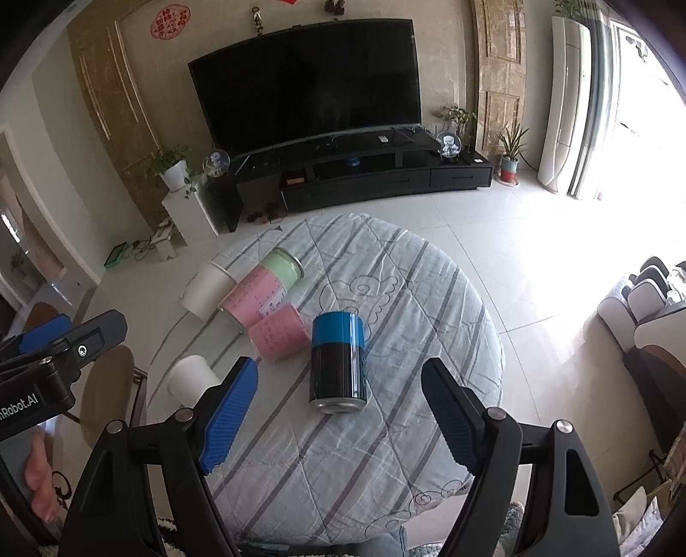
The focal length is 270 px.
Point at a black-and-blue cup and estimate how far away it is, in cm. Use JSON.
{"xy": [337, 375], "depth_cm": 27.1}
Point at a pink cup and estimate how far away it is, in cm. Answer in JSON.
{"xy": [279, 335], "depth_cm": 32.1}
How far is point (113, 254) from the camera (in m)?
2.021
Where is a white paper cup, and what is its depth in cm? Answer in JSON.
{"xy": [213, 281], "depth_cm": 39.3}
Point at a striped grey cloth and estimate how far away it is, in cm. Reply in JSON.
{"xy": [303, 476], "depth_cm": 25.0}
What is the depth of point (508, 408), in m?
0.826
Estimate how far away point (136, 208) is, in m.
1.852
